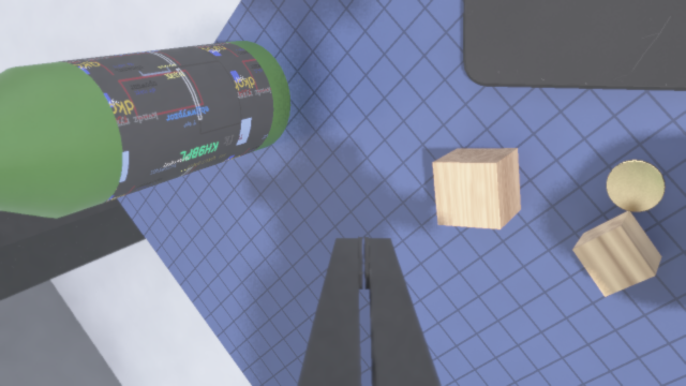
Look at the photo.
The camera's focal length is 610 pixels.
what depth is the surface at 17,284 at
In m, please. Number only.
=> 1.494
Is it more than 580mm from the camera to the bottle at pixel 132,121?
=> No
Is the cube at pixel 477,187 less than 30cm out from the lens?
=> Yes
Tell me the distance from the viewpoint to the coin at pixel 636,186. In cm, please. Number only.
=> 24.8
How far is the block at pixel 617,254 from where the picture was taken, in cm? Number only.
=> 24.2
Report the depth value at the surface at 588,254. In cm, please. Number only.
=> 24.8
